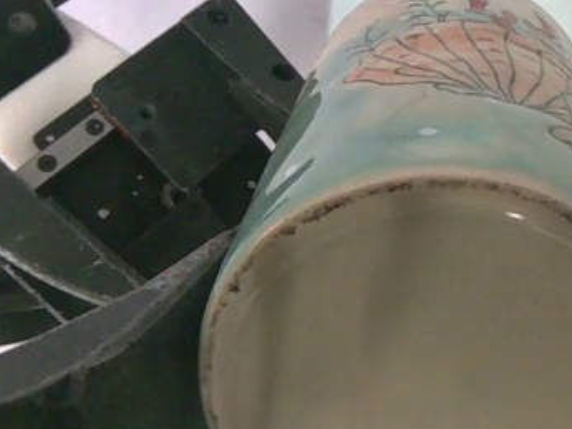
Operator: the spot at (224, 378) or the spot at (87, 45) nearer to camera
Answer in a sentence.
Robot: Between the spot at (224, 378) and the spot at (87, 45), the one more in the foreground is the spot at (224, 378).
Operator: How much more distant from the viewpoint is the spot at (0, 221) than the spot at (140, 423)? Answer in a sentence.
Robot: Relative to the spot at (140, 423), the spot at (0, 221) is further back by 15.3 cm.
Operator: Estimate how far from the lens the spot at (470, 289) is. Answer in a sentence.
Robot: The spot at (470, 289) is at a depth of 9.9 cm.
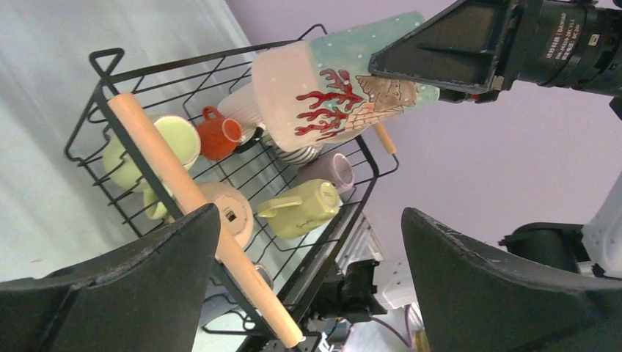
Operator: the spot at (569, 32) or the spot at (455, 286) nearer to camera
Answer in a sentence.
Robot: Between the spot at (569, 32) and the spot at (455, 286), the one more in the foreground is the spot at (455, 286).
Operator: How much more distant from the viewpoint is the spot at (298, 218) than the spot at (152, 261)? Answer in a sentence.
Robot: Relative to the spot at (152, 261), the spot at (298, 218) is further back by 42.2 cm.
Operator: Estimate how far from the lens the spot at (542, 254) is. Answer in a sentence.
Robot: The spot at (542, 254) is at a depth of 38.3 cm.
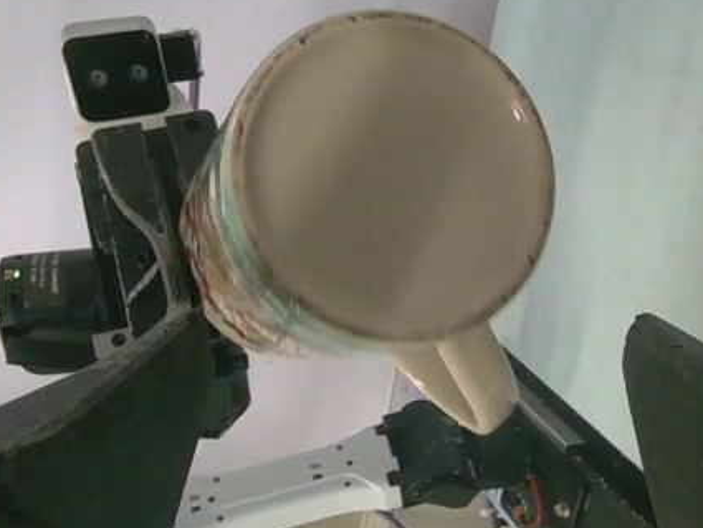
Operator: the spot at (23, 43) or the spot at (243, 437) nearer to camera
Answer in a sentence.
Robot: Between the spot at (23, 43) and the spot at (243, 437), the one more in the foreground is the spot at (23, 43).
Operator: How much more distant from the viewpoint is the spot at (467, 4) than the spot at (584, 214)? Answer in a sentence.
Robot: Relative to the spot at (584, 214), the spot at (467, 4) is further back by 21.5 cm.
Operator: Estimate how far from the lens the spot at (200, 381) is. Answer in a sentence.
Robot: The spot at (200, 381) is at a depth of 14.2 cm.
